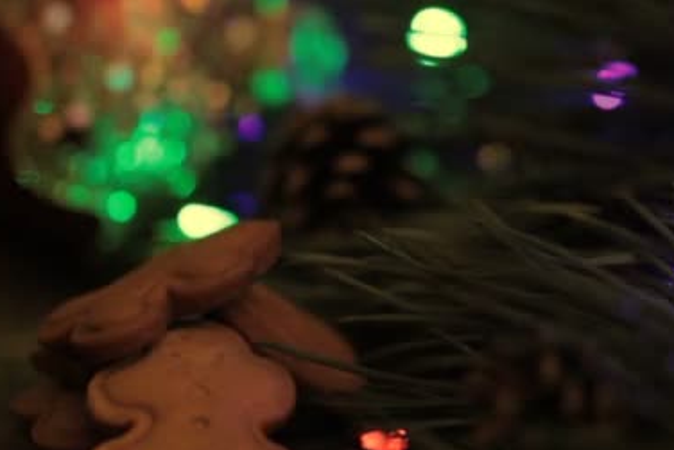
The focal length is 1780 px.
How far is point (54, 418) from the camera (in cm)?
38.7
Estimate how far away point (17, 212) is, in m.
0.542
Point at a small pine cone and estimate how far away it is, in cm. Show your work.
Location: (341, 169)
Opposite edges: (267, 183), (406, 155)
Apparent size = sqrt((406 - 267)^2 + (183 - 155)^2) = 142 px
Real size ≈ 4.5 cm
Distance = focal length * real size / apparent size = 1780 * 4.5 / 142 = 56.4 cm
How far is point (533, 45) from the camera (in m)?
0.502
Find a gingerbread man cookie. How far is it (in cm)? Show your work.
Location: (162, 293)
Opposite edges: (47, 346), (278, 235)
Apparent size = sqrt((278 - 47)^2 + (346 - 235)^2) = 256 px
Real size ≈ 5.5 cm
Distance = focal length * real size / apparent size = 1780 * 5.5 / 256 = 38.2 cm
